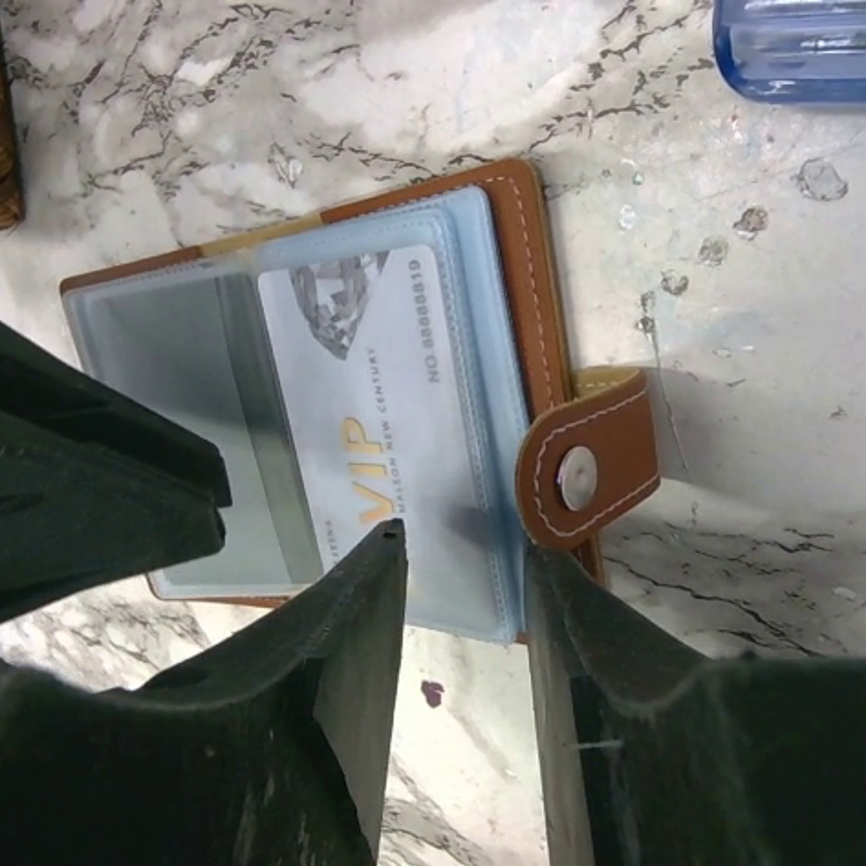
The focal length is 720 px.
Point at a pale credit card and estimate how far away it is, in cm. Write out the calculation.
Location: (365, 361)
Endpoints: (343, 259), (425, 616)
Size in the image = √((425 − 343)² + (616 − 259)²) = 366 px
Real size ≈ 8.4 cm
Depth = focal length × real size ÷ size in the image = 720 × 8.4 ÷ 366 = 16.5 cm
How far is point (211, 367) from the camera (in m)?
0.182
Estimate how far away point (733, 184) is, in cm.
11.5
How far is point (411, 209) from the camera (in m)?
0.144
